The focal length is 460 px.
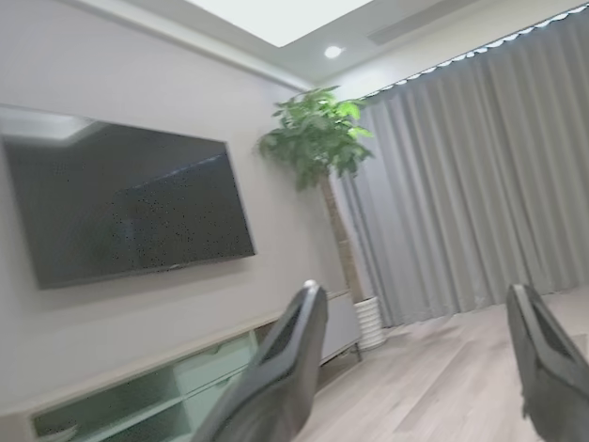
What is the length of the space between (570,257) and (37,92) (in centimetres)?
337.1

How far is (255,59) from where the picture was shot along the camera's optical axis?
362.2 centimetres

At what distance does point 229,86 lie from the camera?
3.371 m

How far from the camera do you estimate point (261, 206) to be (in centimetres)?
323.6

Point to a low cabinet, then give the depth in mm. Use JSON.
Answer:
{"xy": [121, 421], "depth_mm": 1816}

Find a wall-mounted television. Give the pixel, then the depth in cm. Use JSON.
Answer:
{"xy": [121, 190], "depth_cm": 236.6}

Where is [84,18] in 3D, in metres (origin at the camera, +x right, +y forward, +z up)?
(-1.004, 2.645, 0.990)

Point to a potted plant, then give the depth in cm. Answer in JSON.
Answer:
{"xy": [315, 134], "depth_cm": 332.0}

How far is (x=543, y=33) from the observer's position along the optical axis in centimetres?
328.0

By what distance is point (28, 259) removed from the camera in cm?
205.7

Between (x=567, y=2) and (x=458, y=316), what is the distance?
2528 millimetres

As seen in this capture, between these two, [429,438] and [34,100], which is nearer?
[429,438]

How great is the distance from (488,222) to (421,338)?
3.701ft

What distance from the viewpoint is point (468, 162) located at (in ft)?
11.828

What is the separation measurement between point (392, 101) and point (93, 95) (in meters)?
2.318

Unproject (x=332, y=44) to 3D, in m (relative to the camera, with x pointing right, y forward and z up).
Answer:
(0.304, 3.709, 1.357)

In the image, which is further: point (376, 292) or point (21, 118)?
point (376, 292)

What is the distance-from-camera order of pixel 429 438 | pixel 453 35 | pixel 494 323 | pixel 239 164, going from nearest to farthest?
1. pixel 429 438
2. pixel 494 323
3. pixel 239 164
4. pixel 453 35

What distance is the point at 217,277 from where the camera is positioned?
274.6 cm

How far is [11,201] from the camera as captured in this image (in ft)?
6.839
